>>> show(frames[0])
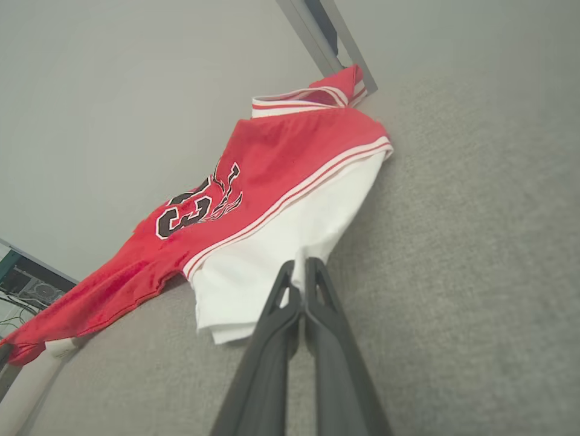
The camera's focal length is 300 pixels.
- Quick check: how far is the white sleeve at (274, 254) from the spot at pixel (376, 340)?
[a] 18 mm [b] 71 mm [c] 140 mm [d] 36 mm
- b
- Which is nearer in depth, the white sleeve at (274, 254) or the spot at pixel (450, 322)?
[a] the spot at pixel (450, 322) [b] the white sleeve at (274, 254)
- a
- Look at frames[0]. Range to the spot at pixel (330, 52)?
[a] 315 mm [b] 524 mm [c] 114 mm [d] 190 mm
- b
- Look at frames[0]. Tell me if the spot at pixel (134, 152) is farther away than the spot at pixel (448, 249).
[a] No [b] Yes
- b
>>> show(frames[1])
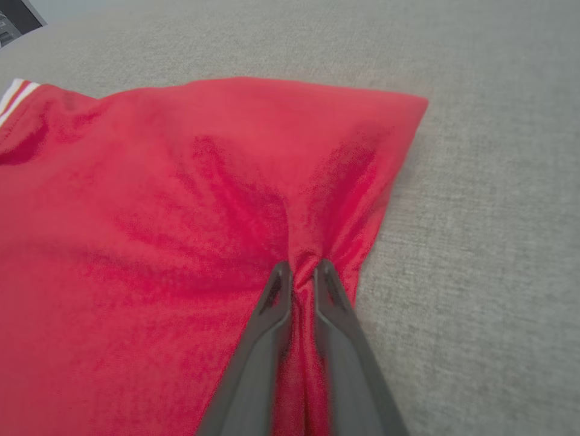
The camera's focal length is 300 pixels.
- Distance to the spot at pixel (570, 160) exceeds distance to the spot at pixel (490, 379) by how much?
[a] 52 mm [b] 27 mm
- b
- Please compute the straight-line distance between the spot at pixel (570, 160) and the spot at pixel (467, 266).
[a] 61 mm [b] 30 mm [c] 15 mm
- a
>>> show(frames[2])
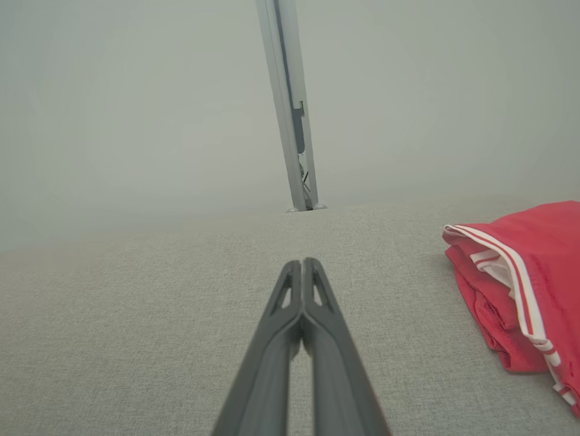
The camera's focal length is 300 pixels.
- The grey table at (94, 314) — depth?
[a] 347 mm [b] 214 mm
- a
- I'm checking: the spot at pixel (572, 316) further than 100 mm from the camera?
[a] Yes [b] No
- a
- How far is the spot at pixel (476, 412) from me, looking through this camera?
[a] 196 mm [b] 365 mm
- a
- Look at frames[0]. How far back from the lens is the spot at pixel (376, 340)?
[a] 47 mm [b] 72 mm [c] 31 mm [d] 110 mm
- d
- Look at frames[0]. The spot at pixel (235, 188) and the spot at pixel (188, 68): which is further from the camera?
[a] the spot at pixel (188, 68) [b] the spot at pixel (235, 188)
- a
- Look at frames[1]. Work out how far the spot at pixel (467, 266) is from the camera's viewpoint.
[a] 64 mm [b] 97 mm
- b
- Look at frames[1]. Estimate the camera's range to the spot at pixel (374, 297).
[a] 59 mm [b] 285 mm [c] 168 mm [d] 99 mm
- d
